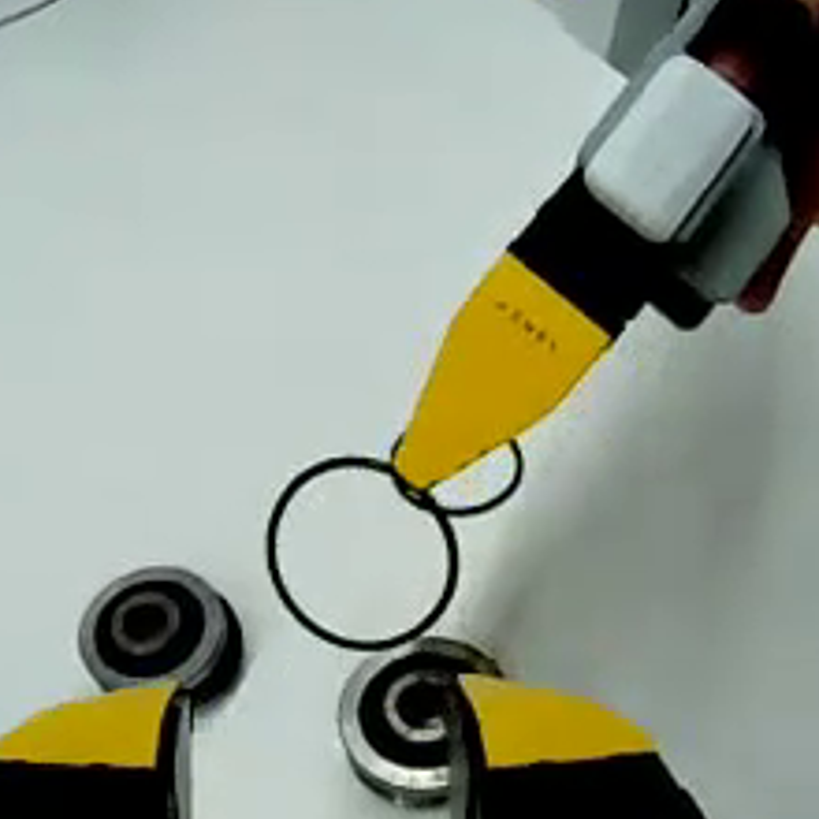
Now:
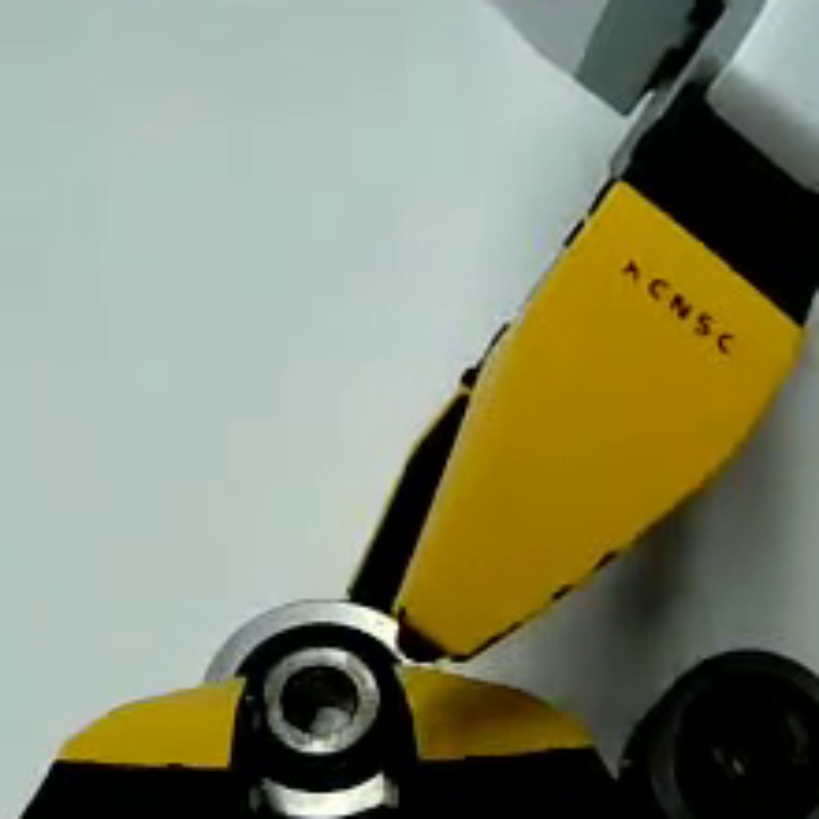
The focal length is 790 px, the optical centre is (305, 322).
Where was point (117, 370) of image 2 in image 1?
[106, 408]
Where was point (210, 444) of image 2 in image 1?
[154, 459]
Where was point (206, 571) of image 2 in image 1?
[131, 539]
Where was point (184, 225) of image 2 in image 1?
[175, 304]
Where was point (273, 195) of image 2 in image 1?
[244, 281]
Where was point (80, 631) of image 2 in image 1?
[47, 570]
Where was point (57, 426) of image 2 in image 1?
[61, 443]
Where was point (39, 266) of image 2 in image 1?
[70, 332]
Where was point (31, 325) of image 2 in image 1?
[57, 375]
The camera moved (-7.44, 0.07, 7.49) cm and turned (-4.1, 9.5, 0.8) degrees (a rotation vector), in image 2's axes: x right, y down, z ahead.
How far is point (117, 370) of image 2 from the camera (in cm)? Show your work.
Same point in image 1: (106, 408)
Lens distortion: small
Corrected for the turn = (106, 408) rotated by (4.1, -9.5, -0.8) degrees = (-38, 358)
Disparity in x = -38 - 117 = -155 px
Pixels from centre = -38 - 305 = -343 px
Depth = (focal length * move right - pixels from centre * move ahead) / disparity = (790 * (-7.44) - (-343) * 7.49) / (-155) = (-5877.6 - (-2569.07)) / (-155) = -3308.53 / (-155) = 21.3 cm
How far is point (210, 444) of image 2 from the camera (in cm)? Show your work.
Same point in image 1: (154, 459)
Lens distortion: small
Corrected for the turn = (154, 459) rotated by (4.1, -9.5, -0.8) degrees = (16, 409)
Disparity in x = 16 - 210 = -194 px
Pixels from centre = 16 - 305 = -289 px
Depth = (focal length * move right - pixels from centre * move ahead) / disparity = (790 * (-7.44) - (-289) * 7.49) / (-194) = (-5877.6 - (-2164.61)) / (-194) = -3712.99 / (-194) = 19.1 cm
